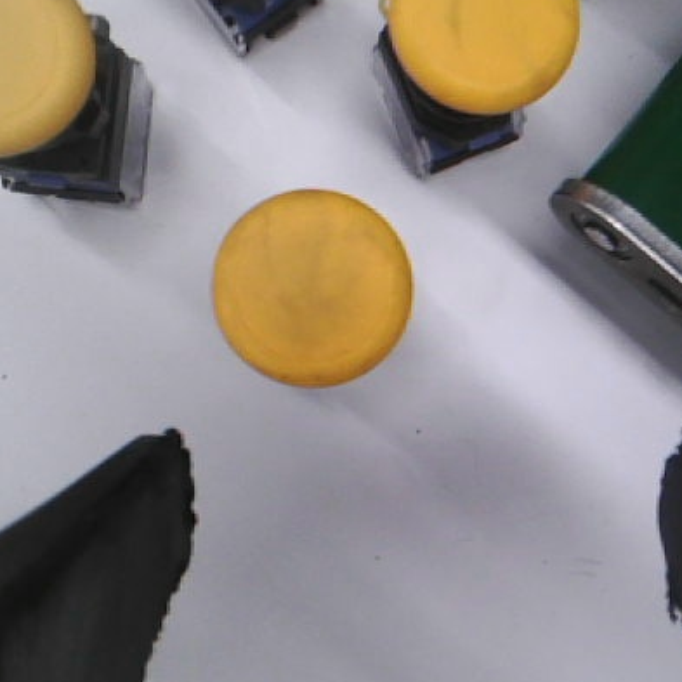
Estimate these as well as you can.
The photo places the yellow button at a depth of 160 mm.
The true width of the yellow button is 38 mm.
